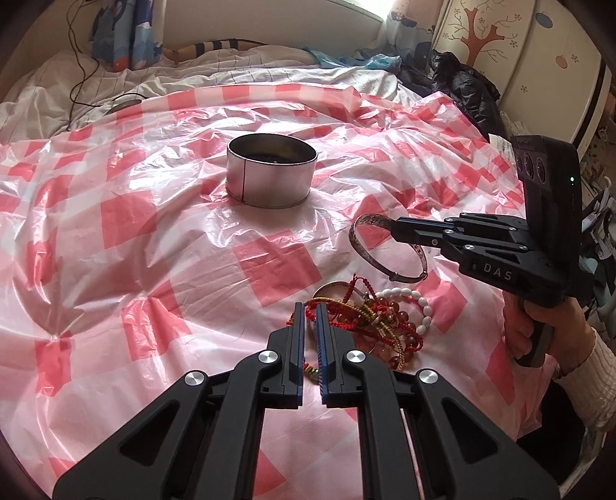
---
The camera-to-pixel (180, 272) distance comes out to 16.8 cm.
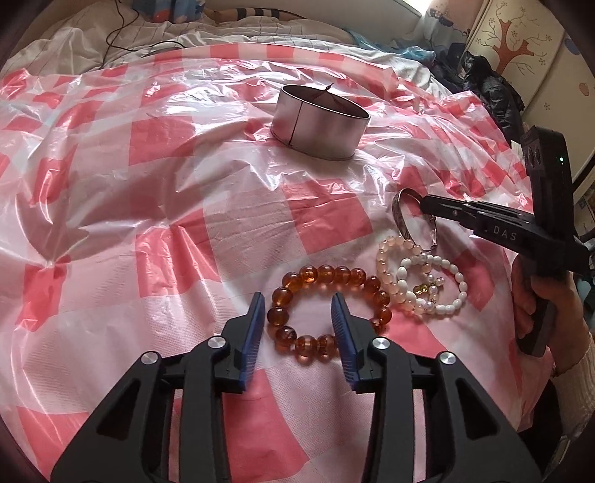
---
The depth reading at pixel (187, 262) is 12.2 cm.
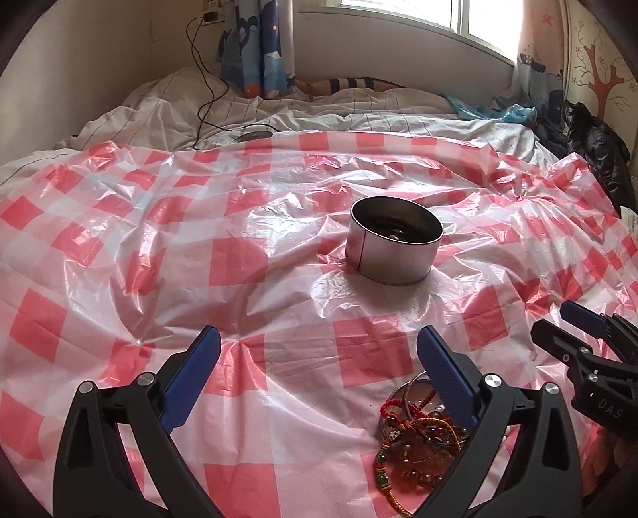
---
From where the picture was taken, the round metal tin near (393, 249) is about 21.0 cm away.
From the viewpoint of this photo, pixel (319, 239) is 26.5 cm away.
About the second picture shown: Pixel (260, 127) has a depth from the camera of 21.7 cm.
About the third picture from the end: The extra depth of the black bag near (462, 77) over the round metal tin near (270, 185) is 43.1 cm.
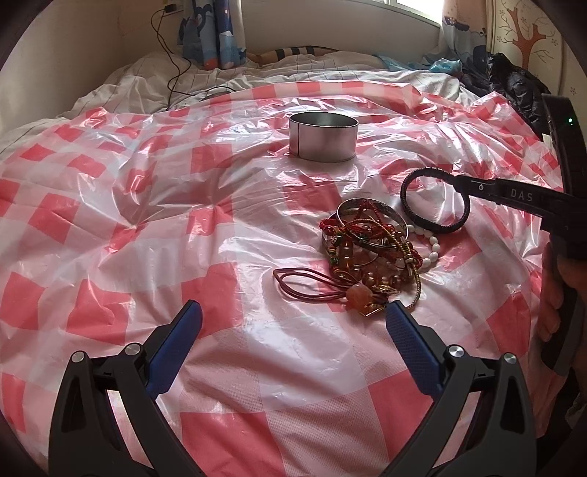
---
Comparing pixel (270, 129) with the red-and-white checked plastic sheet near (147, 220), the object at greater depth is pixel (270, 129).
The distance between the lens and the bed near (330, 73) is 61.5 cm.
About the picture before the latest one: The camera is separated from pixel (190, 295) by 20.2 cm.
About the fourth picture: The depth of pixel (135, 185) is 25.3 cm.
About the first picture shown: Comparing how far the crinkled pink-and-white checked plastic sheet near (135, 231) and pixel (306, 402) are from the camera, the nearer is pixel (306, 402).
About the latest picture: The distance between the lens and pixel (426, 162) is 27.5 cm.
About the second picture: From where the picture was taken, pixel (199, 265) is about 12.3 cm away.
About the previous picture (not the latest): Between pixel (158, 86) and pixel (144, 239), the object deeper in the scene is pixel (158, 86).
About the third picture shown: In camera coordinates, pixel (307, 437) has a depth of 13.2 cm.
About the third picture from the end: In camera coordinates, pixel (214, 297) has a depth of 11.1 cm.
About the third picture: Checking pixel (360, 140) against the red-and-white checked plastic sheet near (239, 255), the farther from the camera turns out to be pixel (360, 140).
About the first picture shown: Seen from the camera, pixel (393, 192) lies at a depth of 29.4 cm.
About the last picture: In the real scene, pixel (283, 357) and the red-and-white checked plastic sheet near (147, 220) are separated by 22.2 cm, point to point.
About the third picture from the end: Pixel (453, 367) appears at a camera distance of 5.6 cm.
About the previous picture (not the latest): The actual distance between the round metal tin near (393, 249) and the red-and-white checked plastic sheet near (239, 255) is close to 14.4 cm.
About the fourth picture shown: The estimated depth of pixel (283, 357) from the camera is 11.6 cm.
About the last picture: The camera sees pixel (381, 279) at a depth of 16.0 cm.
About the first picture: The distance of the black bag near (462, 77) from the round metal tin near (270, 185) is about 108.6 cm.
